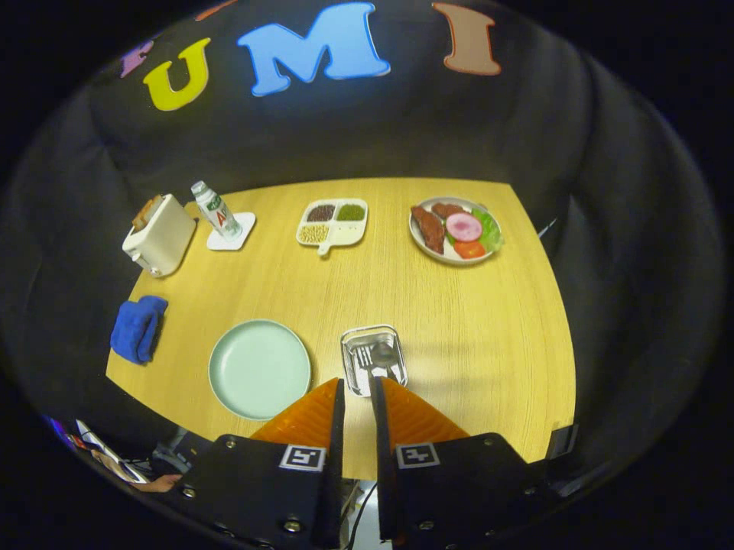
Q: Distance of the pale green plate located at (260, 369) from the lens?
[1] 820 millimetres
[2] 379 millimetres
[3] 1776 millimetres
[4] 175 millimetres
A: 2
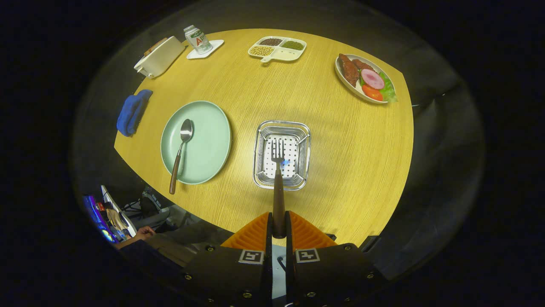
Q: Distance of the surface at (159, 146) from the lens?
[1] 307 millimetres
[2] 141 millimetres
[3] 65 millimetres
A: 1
